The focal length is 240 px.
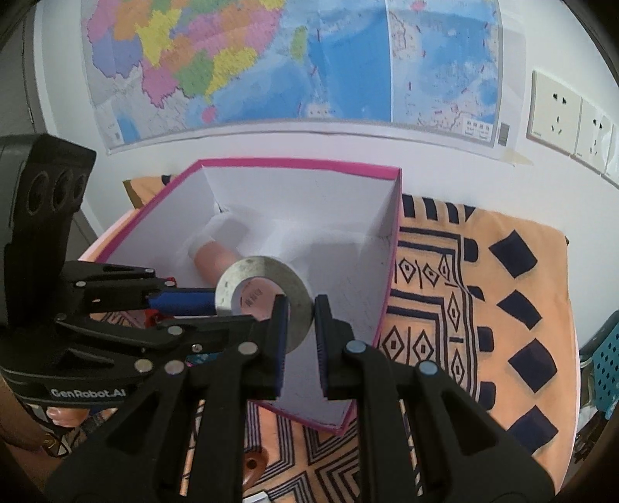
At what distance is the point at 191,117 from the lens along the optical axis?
340mm

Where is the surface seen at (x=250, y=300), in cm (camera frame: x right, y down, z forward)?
(-5.3, 6.1, 24.3)

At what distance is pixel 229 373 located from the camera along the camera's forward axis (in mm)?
65

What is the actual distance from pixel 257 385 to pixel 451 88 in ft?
0.980

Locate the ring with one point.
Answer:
(269, 274)

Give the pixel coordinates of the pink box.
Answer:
(390, 248)

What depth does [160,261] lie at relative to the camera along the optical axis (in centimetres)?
29.9

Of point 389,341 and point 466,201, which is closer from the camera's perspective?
point 389,341

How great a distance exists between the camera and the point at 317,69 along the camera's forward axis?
226 mm

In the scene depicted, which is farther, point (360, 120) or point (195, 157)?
point (195, 157)

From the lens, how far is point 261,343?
83mm

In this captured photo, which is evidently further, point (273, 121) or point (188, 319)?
point (273, 121)

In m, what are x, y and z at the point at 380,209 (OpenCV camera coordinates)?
(0.096, -0.040, 0.271)

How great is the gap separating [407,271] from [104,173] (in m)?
0.972

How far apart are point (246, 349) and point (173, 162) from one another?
1.594 feet

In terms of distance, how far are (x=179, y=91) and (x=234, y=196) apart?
0.727 ft

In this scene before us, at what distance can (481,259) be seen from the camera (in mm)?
242

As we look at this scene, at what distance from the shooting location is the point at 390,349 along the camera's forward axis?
0.204 meters

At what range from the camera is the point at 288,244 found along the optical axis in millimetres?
320
